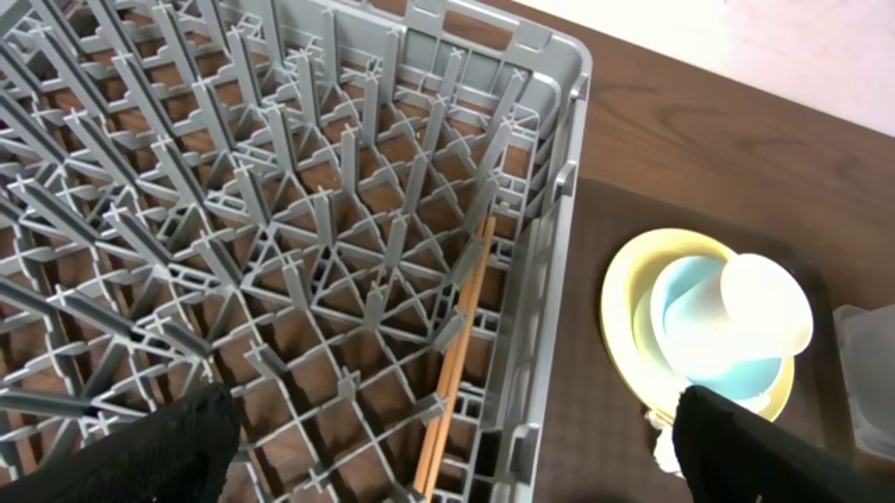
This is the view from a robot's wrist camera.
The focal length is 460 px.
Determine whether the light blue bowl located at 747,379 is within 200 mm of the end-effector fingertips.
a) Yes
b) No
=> b
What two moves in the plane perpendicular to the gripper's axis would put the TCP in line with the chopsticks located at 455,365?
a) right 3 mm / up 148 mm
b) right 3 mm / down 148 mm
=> b
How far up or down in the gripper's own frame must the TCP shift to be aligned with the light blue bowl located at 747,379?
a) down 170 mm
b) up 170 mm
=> a
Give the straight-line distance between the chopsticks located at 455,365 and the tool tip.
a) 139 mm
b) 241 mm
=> b
